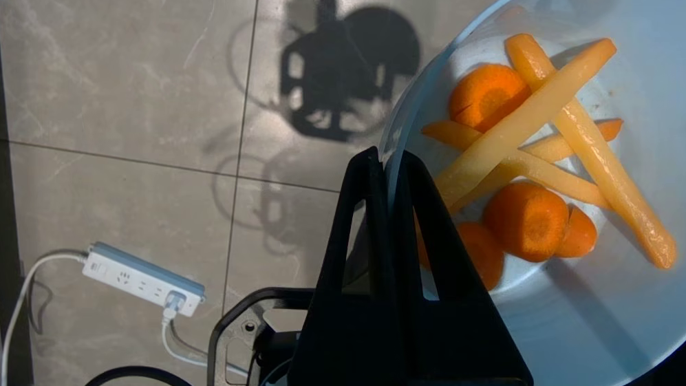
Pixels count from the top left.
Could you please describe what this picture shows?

A black gripper is at the rim of a pale bowl holding orange chunks and long yellow-orange sticks that look like carrot pieces, with a tiled floor, a white power strip and cables off to the left.

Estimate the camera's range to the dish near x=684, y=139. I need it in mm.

153 millimetres.

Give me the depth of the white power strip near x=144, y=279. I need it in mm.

803 millimetres.

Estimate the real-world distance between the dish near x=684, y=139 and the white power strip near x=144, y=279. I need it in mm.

823 millimetres.

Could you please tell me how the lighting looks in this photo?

Fairly dim, with strong, distinct shadows.

